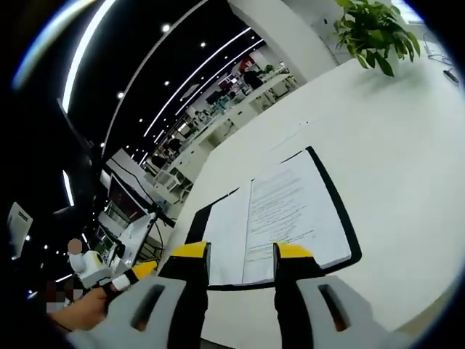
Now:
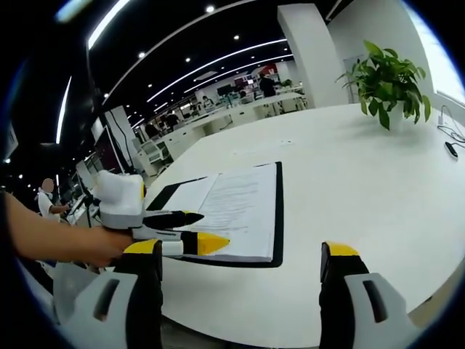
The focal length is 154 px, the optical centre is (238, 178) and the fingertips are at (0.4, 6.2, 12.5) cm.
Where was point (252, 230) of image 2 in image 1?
[320, 232]
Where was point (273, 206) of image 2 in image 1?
[328, 198]
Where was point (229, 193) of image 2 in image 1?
[273, 198]
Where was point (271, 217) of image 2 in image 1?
[332, 212]
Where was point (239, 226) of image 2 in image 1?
[303, 232]
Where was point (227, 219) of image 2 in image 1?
[285, 229]
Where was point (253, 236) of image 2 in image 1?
[325, 238]
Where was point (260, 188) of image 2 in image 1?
[304, 183]
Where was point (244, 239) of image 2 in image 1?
[316, 245]
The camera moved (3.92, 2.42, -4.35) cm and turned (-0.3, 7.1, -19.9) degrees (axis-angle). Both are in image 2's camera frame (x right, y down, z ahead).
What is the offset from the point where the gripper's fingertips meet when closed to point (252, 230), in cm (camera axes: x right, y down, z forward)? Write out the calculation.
Match in image 1: (320, 232)
Lens distortion: too large to triangulate
Depth by eye ~ 25.8 cm
Right of the camera ~ 2.5 cm
Down from the camera ~ 9.2 cm
From the fingertips = (right, down, depth) - fingertips = (2.5, 9.2, 25.8) - (0.4, 6.2, 12.5) = (2.1, 3.0, 13.3) cm
Would the fingertips close on that exact spot? no
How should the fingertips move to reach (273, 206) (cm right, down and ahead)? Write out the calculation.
Match in image 1: (328, 198)
Lens distortion: too large to triangulate
Depth by eye ~ 29.5 cm
Right of the camera ~ 7.0 cm
Down from the camera ~ 5.5 cm
From the fingertips = (right, down, depth) - fingertips = (7.0, 5.5, 29.5) - (0.4, 6.2, 12.5) = (6.6, -0.7, 17.0) cm
Would the fingertips close on that exact spot? no
